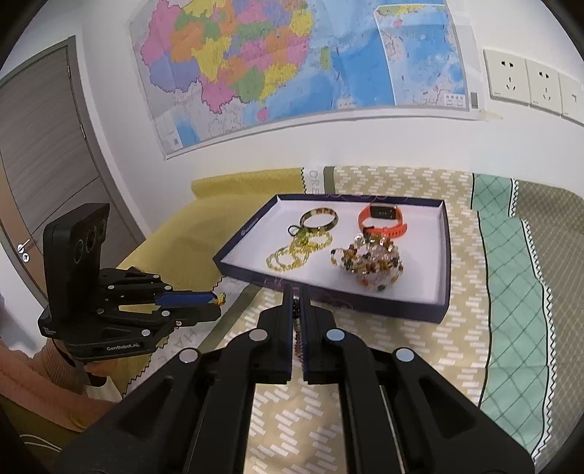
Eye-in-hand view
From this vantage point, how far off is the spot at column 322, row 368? approximately 0.067 m
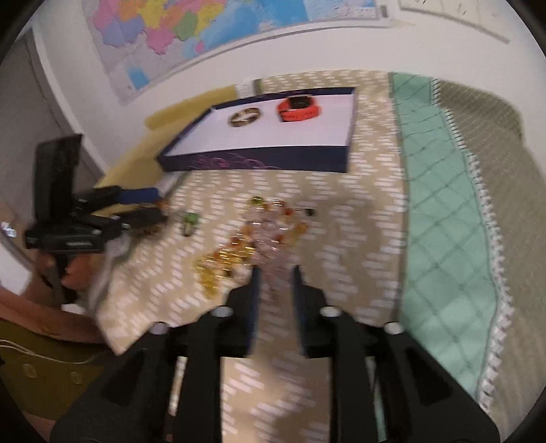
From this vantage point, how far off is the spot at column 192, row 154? approximately 0.257 m
